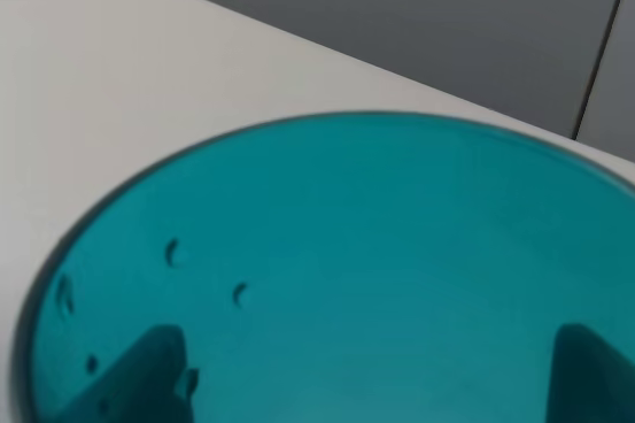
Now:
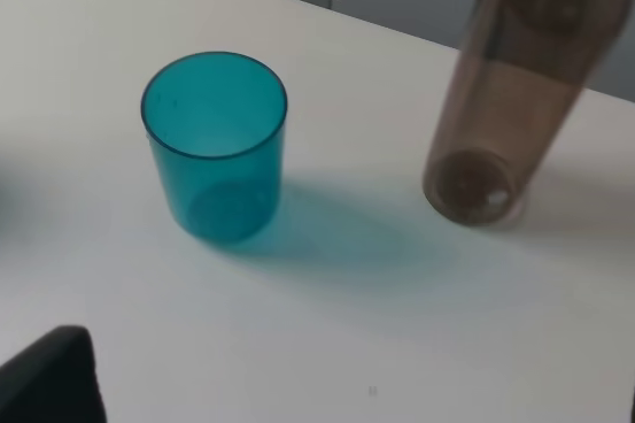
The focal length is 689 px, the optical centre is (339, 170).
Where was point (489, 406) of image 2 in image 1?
out of view
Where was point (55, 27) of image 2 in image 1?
[167, 132]
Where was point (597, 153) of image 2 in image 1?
out of view
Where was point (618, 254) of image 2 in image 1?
out of view
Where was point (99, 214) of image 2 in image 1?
out of view
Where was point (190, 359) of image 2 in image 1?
out of view
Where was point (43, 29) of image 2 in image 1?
[146, 133]
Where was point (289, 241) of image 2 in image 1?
out of view
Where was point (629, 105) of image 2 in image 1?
out of view
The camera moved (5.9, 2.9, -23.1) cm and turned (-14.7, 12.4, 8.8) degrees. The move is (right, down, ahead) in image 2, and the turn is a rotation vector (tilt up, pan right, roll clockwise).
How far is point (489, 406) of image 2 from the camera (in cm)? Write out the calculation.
Match in image 1: out of view, so can't triangulate
Depth ≈ 37.2 cm
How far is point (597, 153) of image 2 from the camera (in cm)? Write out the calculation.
Match in image 1: out of view, so can't triangulate
Depth ≈ 48.0 cm
